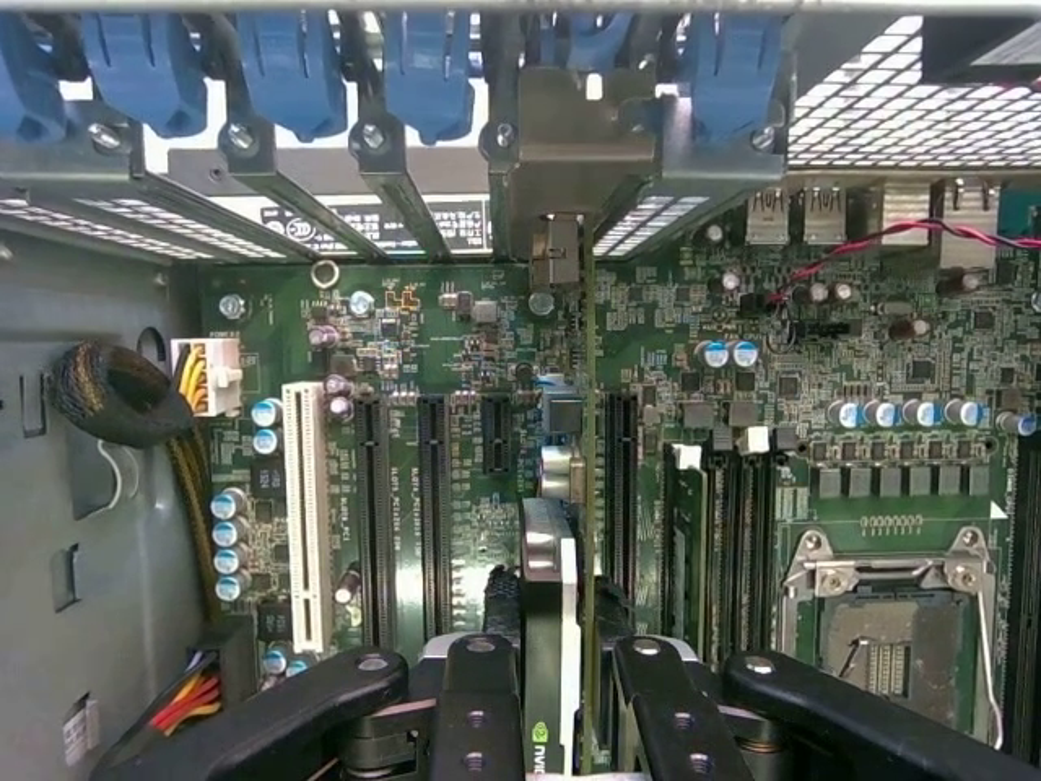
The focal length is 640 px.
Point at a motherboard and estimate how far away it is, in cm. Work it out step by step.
Position in the image: (807, 454)
Edges: (214, 455), (1015, 496)
Apparent size = √((1015 − 214)² + (496 − 455)²) = 802 px
Physical size ≈ 27.3 cm
Distance from the camera = focal length × physical size ÷ apparent size = 640 × 27.3 ÷ 802 = 21.8 cm
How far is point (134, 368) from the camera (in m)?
0.165
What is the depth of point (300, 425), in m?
0.199
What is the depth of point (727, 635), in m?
0.220
